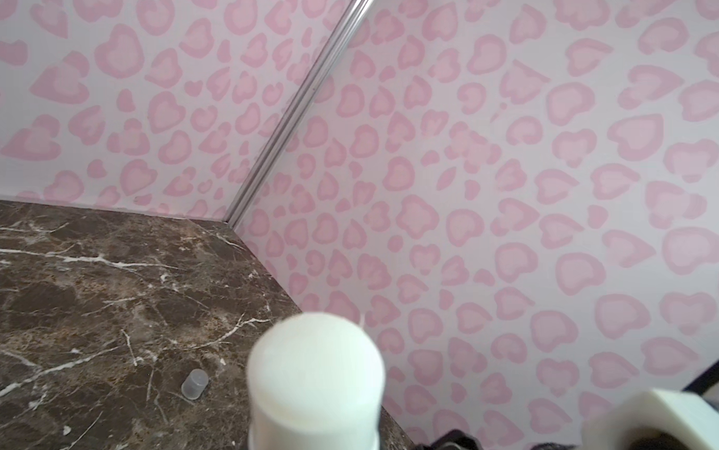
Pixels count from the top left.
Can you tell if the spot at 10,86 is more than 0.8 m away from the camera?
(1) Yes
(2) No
2
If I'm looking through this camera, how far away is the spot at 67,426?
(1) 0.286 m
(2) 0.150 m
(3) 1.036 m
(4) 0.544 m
1
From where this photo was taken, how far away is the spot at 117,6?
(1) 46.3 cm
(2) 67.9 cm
1
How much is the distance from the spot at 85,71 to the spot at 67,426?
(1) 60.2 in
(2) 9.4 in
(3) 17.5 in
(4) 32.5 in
3
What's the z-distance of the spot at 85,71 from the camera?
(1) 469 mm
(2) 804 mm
1
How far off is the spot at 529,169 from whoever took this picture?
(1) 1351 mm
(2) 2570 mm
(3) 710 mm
3
